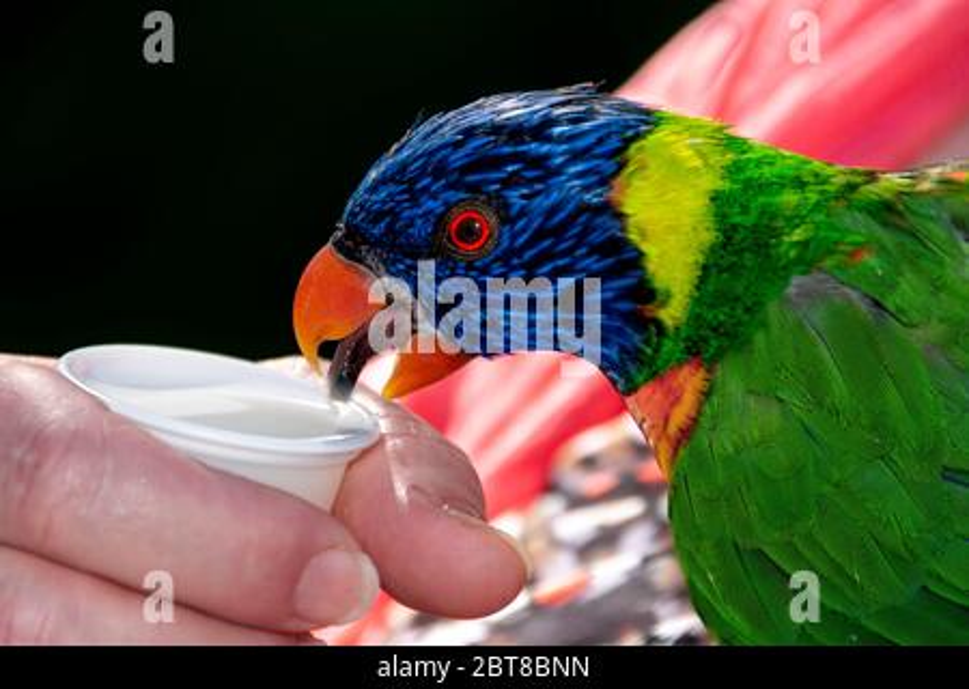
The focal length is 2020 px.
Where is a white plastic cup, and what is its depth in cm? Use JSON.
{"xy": [229, 414], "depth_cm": 29.5}
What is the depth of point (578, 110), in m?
0.305
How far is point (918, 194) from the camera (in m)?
0.309
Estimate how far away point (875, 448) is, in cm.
29.4
